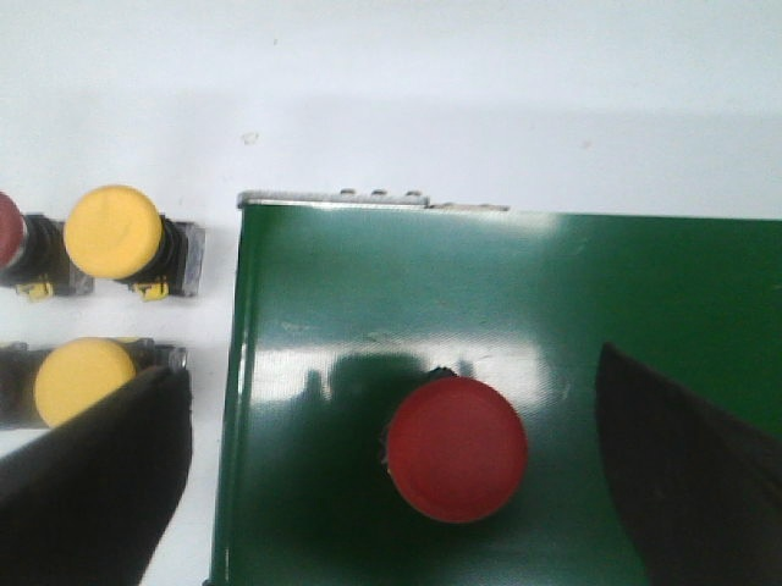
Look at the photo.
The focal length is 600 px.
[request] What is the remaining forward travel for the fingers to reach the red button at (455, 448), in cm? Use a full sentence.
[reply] The fingertips would draw level with the red button at (455, 448) after a forward move of 2.6 centimetres.
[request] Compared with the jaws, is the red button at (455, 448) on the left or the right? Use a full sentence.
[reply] To line up with the red button at (455, 448), the gripper must shift right.
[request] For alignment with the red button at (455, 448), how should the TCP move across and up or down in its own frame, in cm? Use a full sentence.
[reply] In the tool frame, pointing the fingers straight at the red button at (455, 448) calls for a shift of 1.6 centimetres right and 2.2 centimetres down.
